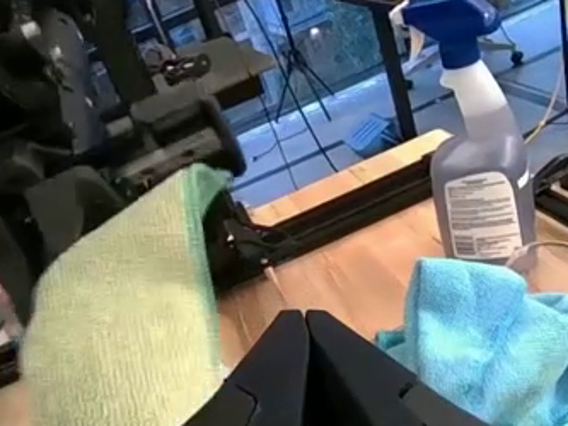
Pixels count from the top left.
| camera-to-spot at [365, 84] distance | 3.83 metres. |
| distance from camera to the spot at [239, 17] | 3.64 metres. |
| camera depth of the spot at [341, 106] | 3.67 metres. |
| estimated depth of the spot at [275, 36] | 3.70 metres. |
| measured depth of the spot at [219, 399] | 0.07 metres. |
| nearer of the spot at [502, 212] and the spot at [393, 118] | The spot at [502, 212]. |
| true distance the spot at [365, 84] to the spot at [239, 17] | 0.95 metres. |
